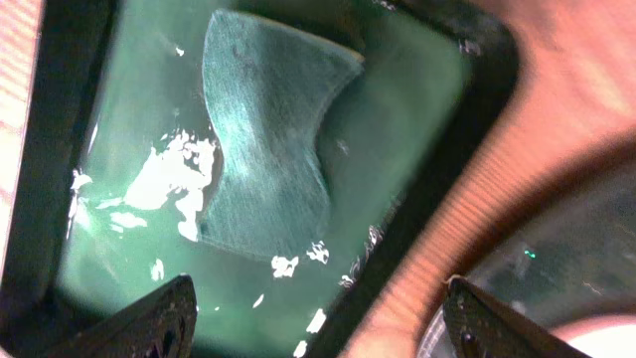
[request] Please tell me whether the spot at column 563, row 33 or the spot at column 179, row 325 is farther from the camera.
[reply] The spot at column 563, row 33.
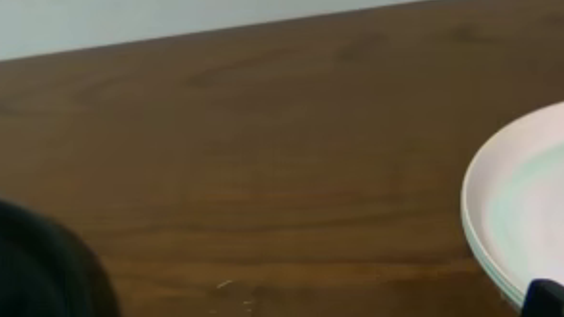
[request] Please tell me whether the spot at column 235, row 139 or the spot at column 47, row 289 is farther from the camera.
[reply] The spot at column 235, row 139.
